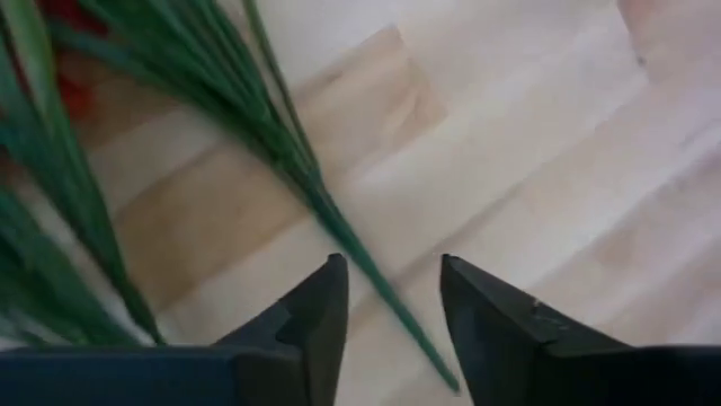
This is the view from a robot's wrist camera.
Prompt: Compute the x-y correction (end-effector frame, no approach) needed to point the gripper at the thin green stem at (377,279). I need it in cm. No need to be exact. Don't use digits.
Response: Left zero centimetres and down three centimetres.

Prompt: Robot self-check: advance 10 centimetres in gripper direction; still short of the thin green stem at (377,279)? True or false?
Response: False.

